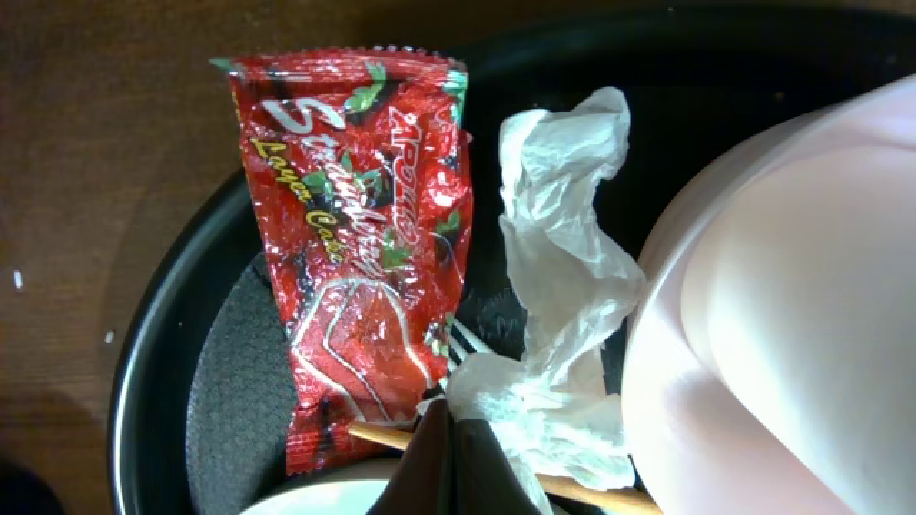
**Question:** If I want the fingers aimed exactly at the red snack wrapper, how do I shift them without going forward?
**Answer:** 0.9 in left and 2.0 in up in the end effector's frame.

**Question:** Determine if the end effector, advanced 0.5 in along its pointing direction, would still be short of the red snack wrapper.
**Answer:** yep

